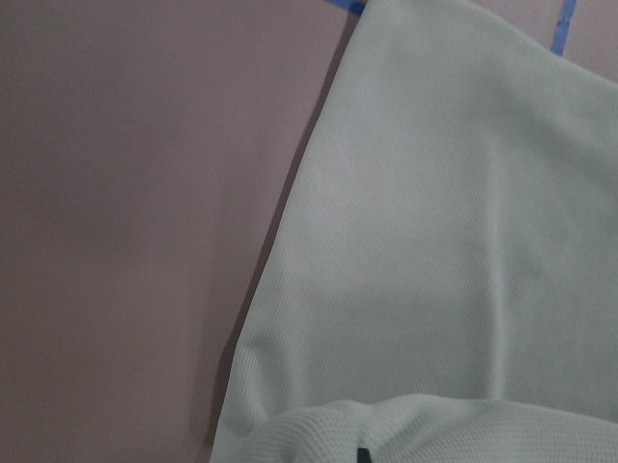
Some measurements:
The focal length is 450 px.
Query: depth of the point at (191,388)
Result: 10.7 inches
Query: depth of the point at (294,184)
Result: 11.4 inches
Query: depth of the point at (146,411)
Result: 10.5 inches
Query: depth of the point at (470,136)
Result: 12.2 inches
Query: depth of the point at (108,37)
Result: 11.1 inches
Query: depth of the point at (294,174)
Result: 11.5 inches
